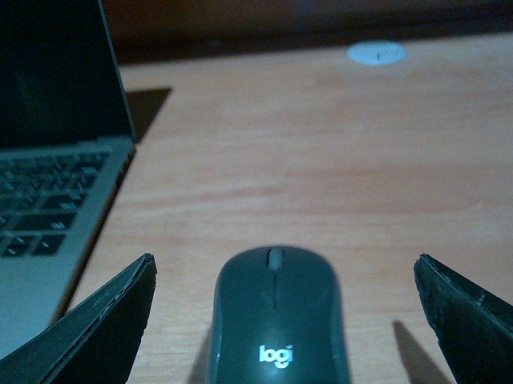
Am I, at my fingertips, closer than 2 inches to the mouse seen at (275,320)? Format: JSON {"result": true}
